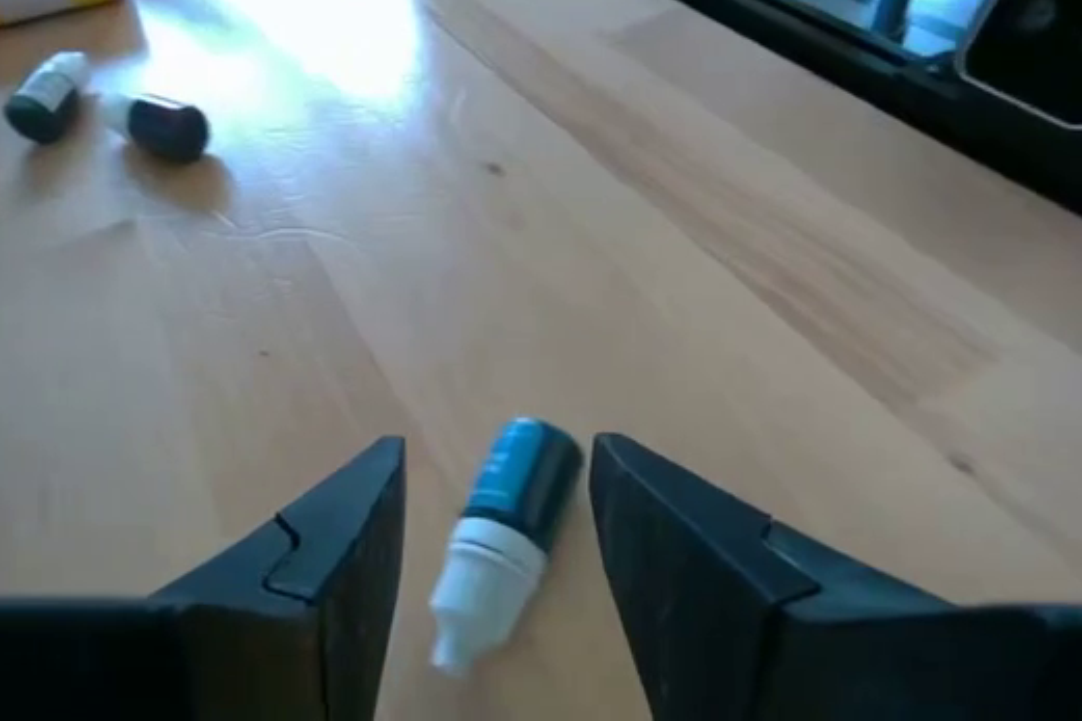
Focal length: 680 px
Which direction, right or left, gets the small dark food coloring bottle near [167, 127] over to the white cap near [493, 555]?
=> Right
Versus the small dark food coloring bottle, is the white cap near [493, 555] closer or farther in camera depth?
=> Closer
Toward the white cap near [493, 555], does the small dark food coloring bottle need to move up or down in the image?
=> Down
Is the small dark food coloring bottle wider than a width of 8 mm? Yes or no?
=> Yes
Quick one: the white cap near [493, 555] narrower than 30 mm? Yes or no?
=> Yes
